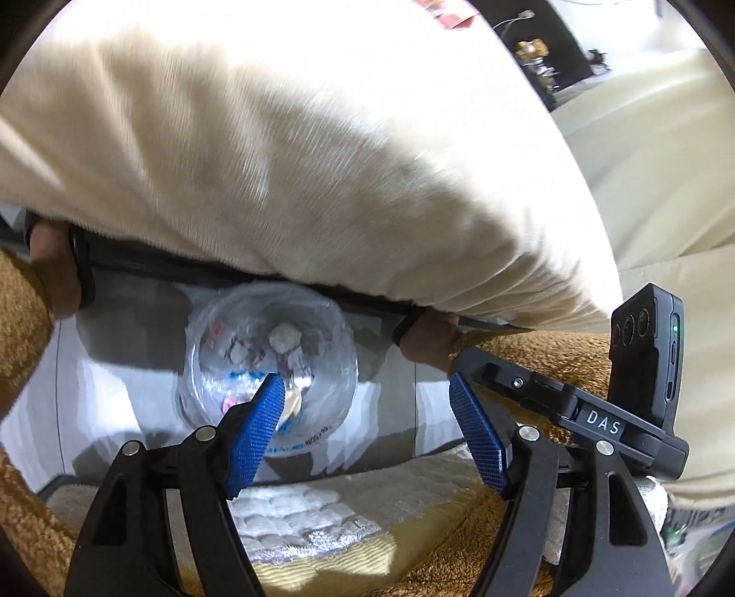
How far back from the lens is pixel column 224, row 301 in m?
0.330 meters

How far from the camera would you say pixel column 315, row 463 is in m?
0.489 meters

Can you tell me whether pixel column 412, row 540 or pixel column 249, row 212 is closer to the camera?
pixel column 249, row 212

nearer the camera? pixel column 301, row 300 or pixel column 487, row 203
pixel column 487, row 203

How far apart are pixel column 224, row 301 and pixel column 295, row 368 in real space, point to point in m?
0.206 meters

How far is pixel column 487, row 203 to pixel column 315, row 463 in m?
0.531 meters

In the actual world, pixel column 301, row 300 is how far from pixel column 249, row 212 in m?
0.288 meters

